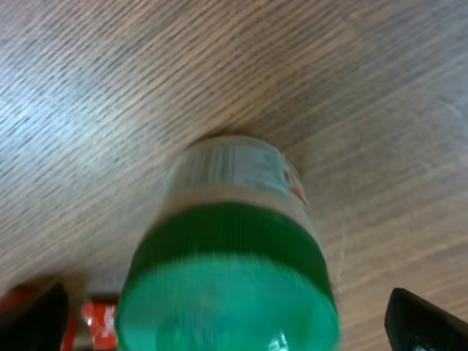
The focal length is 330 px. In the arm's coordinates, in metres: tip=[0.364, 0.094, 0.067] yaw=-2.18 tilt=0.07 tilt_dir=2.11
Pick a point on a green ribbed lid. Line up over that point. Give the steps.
Green ribbed lid: at (226, 303)
Where the gripper would land: (226, 303)
Gap right in the picture: about 0.000 m
Gap up in the picture: about 0.006 m
Picture right, in the arm's axes = (cos(yaw), sin(yaw)) = (cos(-2.18), sin(-2.18)) = (-0.572, -0.820)
Picture up, in the arm's axes = (-sin(yaw), cos(yaw)) = (0.820, -0.572)
Move = gap right * picture right + gap up * picture up = 0.000 * (-0.572, -0.820) + 0.006 * (0.820, -0.572) = (0.005, -0.003) m
Goal = tip + move = (0.364, 0.094) + (0.005, -0.003) = (0.369, 0.091) m
Distance to move = sqrt(0.005^2 + (-0.003)^2) = 0.006 m
Lined up before the move (within 0.02 m)? 0.006 < 0.02, so yes
